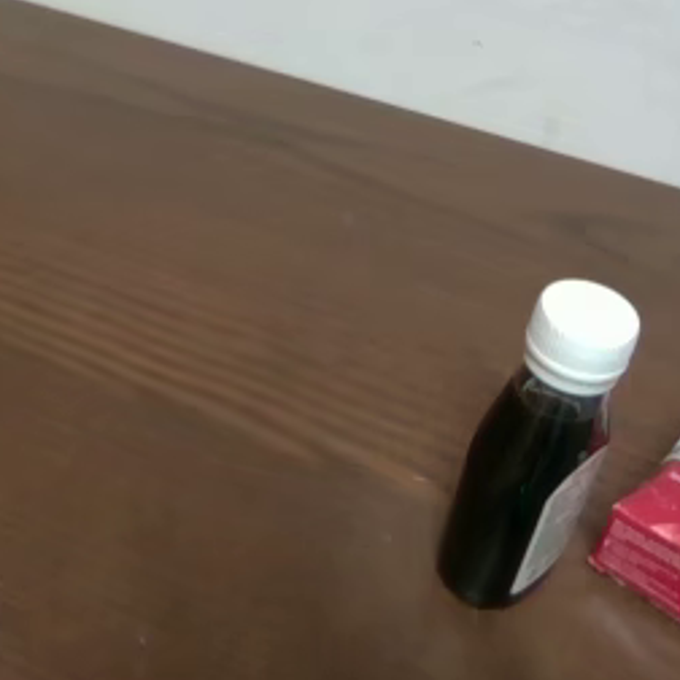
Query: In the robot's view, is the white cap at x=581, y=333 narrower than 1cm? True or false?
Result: false
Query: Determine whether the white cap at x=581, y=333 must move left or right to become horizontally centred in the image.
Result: left
